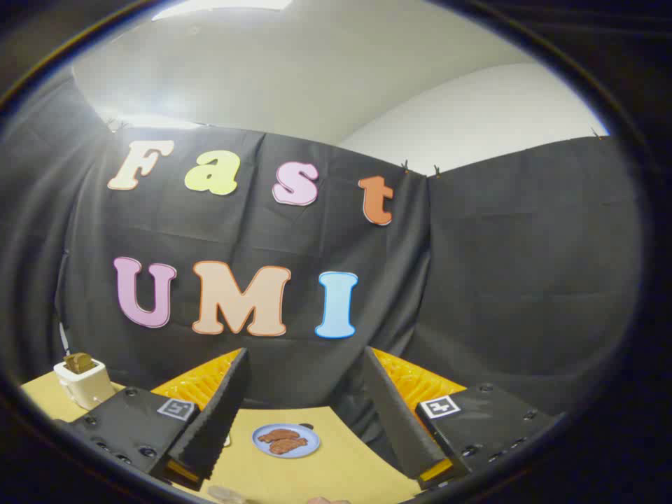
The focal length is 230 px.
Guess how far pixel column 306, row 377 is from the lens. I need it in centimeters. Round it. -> Around 73 centimetres.
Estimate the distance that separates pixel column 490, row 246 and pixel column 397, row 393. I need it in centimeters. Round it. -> Around 80 centimetres.
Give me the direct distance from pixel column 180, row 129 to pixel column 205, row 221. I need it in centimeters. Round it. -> Around 63 centimetres.
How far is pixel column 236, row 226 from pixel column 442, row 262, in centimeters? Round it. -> Around 81 centimetres.
